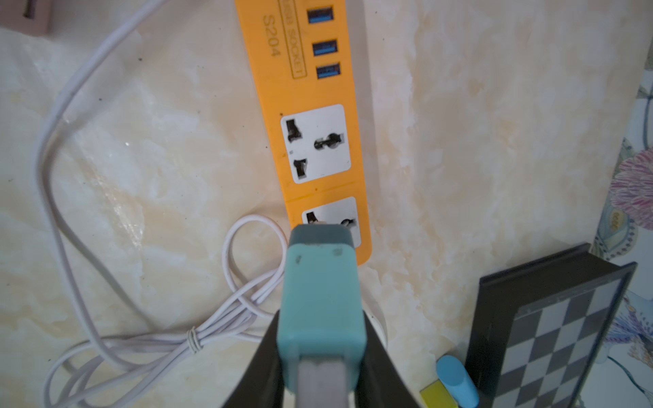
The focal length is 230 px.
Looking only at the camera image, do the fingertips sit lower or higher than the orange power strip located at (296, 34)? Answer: Lower.
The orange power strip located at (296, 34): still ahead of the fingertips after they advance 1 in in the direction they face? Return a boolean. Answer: True
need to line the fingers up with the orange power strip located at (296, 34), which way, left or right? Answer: Left.
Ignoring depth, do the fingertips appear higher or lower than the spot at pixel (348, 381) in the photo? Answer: Higher.
